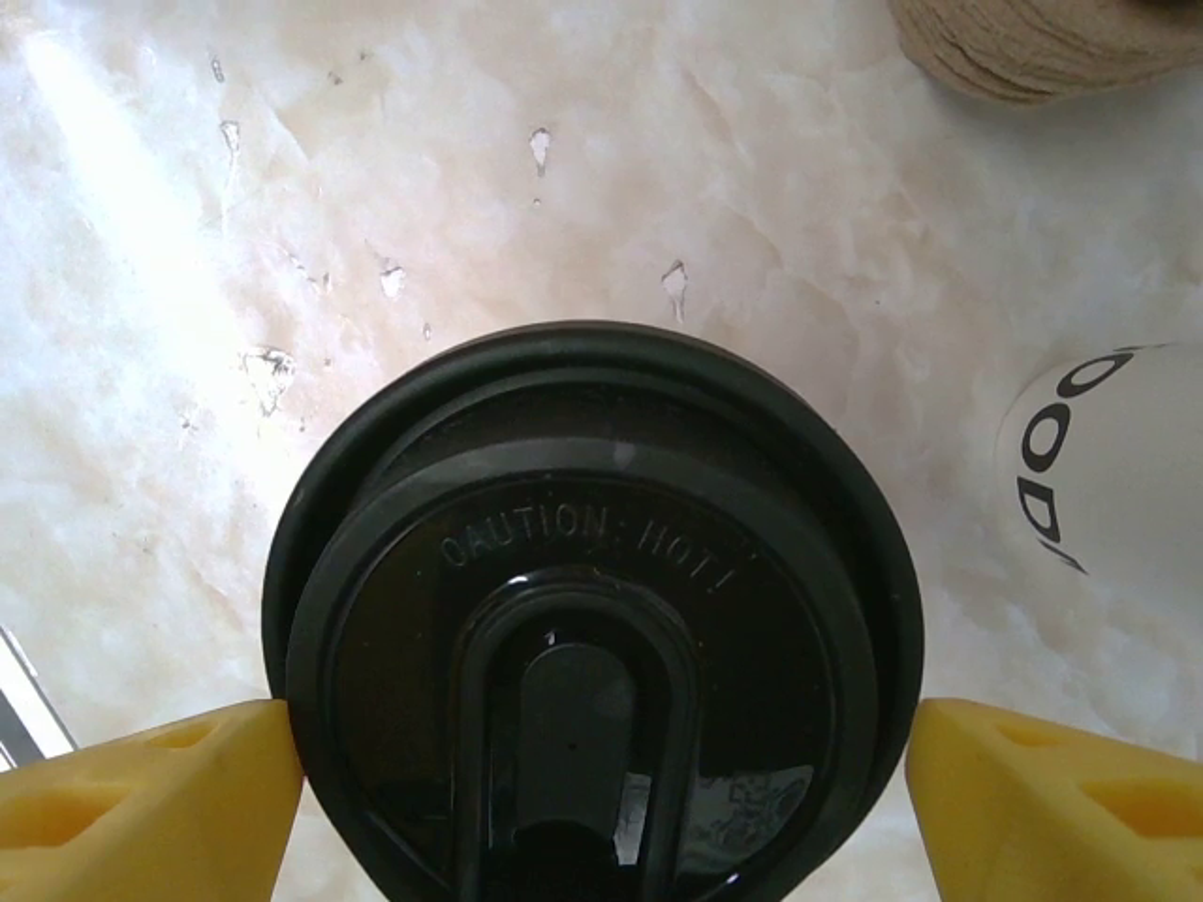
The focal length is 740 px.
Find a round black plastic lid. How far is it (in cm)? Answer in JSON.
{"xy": [594, 628], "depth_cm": 8.3}
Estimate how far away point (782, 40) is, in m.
0.20
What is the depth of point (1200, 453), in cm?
14.6
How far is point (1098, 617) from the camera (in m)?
0.23
